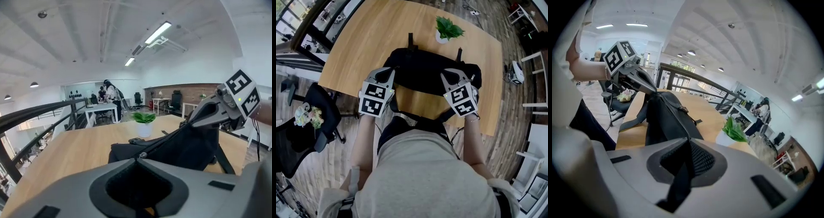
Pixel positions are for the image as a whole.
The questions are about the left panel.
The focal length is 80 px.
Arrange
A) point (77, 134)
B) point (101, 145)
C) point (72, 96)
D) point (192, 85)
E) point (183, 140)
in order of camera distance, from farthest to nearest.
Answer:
point (72, 96) → point (192, 85) → point (77, 134) → point (101, 145) → point (183, 140)

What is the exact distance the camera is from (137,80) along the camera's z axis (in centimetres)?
604.4

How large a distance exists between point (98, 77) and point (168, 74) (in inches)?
173.52

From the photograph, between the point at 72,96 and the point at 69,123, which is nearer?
the point at 69,123

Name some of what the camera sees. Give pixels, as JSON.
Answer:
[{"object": "bag", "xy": [189, 143]}, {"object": "small metal zip slider", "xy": [142, 155]}]

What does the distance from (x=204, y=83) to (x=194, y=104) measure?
1061mm

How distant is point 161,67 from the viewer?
13.608 feet

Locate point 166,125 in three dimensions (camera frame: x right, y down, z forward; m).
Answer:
(0.255, 0.129, 0.647)

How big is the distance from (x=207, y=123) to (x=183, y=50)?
152.32 inches

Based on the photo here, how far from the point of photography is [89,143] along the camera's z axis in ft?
1.309

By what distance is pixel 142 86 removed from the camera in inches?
245.11

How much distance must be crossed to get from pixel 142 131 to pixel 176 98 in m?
3.514

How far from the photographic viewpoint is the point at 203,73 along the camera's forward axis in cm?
231.1

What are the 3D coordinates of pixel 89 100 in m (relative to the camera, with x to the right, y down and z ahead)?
(-1.876, -0.376, 3.075)

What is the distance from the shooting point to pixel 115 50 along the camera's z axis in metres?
3.931

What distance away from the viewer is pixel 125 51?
411.7 centimetres

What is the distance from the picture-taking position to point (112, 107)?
2.004 metres
